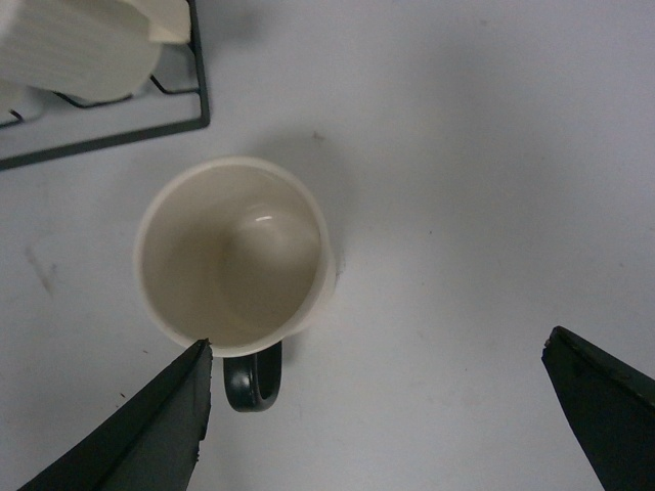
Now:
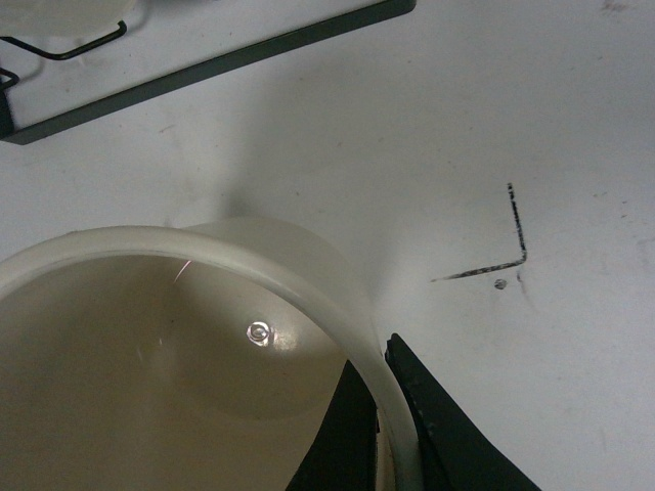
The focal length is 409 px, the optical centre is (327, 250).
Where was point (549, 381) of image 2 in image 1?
hidden
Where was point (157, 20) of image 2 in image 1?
[50, 116]
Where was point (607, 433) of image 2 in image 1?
[304, 410]
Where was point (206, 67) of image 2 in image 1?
[75, 147]
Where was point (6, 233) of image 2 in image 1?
out of view
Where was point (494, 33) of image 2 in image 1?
[254, 145]
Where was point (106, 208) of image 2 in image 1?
out of view
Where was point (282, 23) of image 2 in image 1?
[129, 126]
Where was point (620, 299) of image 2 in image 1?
[317, 315]
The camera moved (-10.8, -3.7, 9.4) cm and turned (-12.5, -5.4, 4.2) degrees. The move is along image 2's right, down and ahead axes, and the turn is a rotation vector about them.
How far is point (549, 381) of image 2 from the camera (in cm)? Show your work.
Match in image 1: hidden, so can't triangulate
Depth by eye ≈ 18.1 cm
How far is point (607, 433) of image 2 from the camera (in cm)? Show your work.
Match in image 1: (304, 410)
Lens distortion: small
Corrected for the turn = (304, 410) rotated by (12.5, 5.4, -4.2) degrees = (351, 314)
Shift in x = 351 - 607 = -256 px
Pixels from centre = 351 - 327 = 24 px
Depth = (focal length * move right - pixels from centre * move ahead) / shift = (409 * (-10.8) - 24 * 9.4) / (-256) = (-4417.2 - 225.6) / (-256) = -4642.8 / (-256) = 18.1 cm
